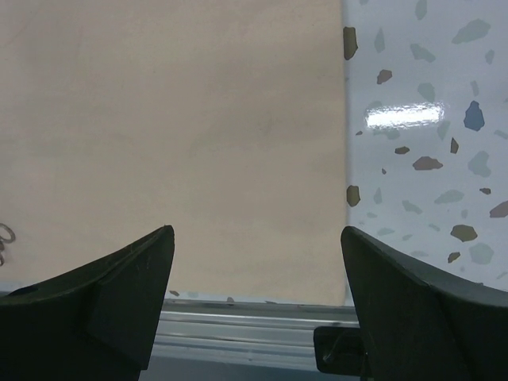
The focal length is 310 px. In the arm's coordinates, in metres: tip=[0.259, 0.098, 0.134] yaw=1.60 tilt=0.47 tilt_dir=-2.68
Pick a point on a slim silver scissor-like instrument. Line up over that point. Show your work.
Slim silver scissor-like instrument: pixel (4, 240)
Going straight down, the gripper lands at: (289, 153)
Error right in the picture ≈ -0.353 m
Error up in the picture ≈ -0.137 m
Picture right, in the arm's axes = (cos(yaw), sin(yaw)) = (cos(1.60), sin(1.60)) = (-0.029, 1.000)
Picture up, in the arm's axes = (-sin(yaw), cos(yaw)) = (-1.000, -0.029)
Move = error right * picture right + error up * picture up = -0.353 * (-0.029, 1.000) + (-0.137) * (-1.000, -0.029) = (0.147, -0.349) m
Target = tip + move = (0.259, 0.098) + (0.147, -0.349) = (0.406, -0.251) m
Length of the move = sqrt(0.147^2 + (-0.349)^2) = 0.379 m
Lined up already (within 0.02 m)? 0.379 >= 0.02, so no
